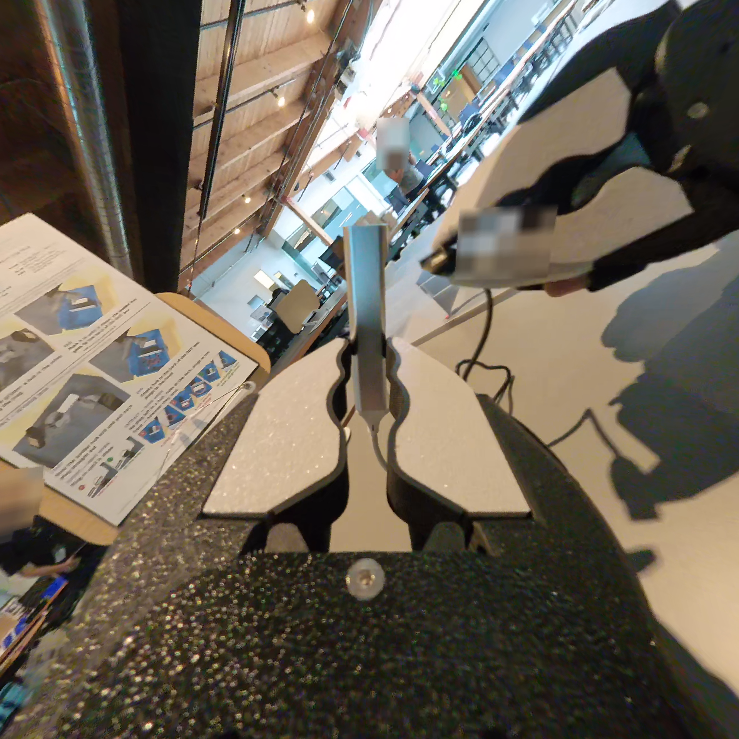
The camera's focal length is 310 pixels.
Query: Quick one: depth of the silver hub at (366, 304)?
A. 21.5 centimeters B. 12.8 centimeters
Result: B.
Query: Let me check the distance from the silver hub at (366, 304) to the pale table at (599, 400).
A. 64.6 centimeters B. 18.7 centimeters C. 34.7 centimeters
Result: B.
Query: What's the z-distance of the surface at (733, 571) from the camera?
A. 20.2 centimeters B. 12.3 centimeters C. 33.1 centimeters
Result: B.
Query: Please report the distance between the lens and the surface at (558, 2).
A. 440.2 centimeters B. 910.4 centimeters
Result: A.
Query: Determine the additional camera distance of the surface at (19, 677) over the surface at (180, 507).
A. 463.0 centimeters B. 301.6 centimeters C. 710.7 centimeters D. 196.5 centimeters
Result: B.
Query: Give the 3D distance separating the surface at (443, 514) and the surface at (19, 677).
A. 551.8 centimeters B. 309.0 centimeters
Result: A.
